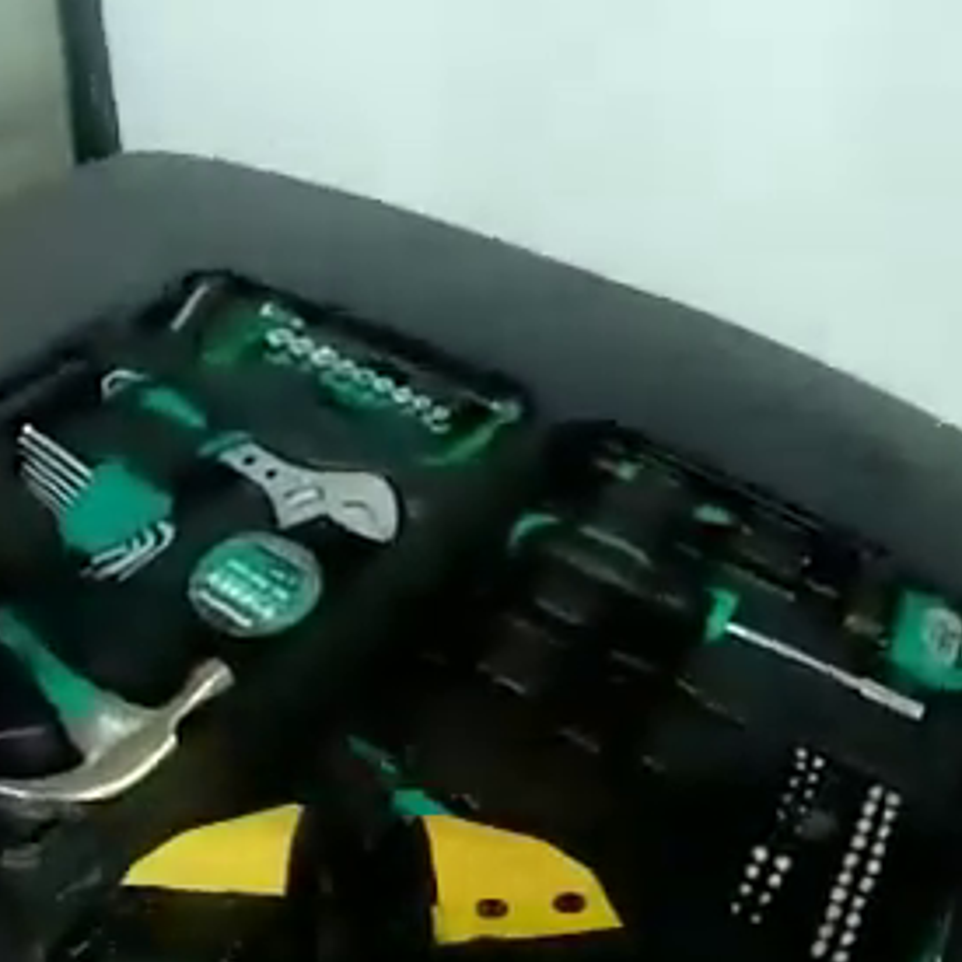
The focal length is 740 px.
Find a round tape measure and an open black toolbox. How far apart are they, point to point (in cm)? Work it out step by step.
Round tape measure: at (257, 589), depth ≈ 29.5 cm
Open black toolbox: at (494, 557), depth ≈ 31.8 cm
Offset across the image ≈ 10.0 cm
Depth offset = 31.8 - 29.5 = 2.3 cm
Distance = sqrt(offset across the image^2 + depth offset^2) = sqrt(10.0^2 + 2.3^2) = 10.3 cm
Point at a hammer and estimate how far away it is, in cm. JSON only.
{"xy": [96, 753], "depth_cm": 24.0}
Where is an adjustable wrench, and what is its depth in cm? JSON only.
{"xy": [302, 484], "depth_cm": 34.4}
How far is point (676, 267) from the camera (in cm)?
55.9
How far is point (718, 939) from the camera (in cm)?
18.8
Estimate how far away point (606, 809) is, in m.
0.23
